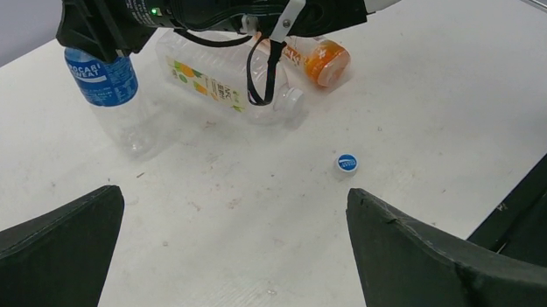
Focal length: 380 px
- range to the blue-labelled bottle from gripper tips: 0.31 m
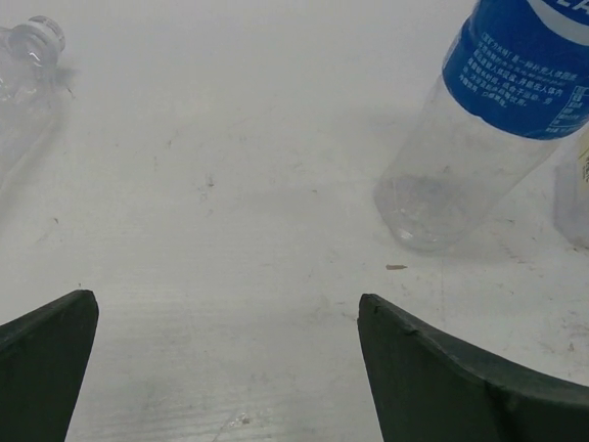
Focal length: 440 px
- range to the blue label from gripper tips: 0.14 m
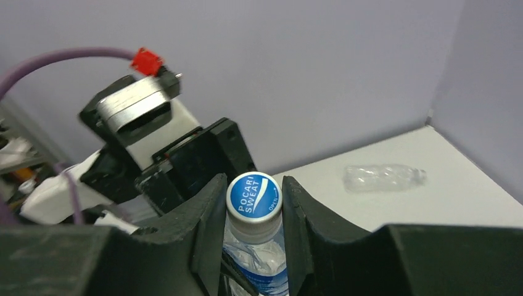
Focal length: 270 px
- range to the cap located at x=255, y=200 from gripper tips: 0.02 m
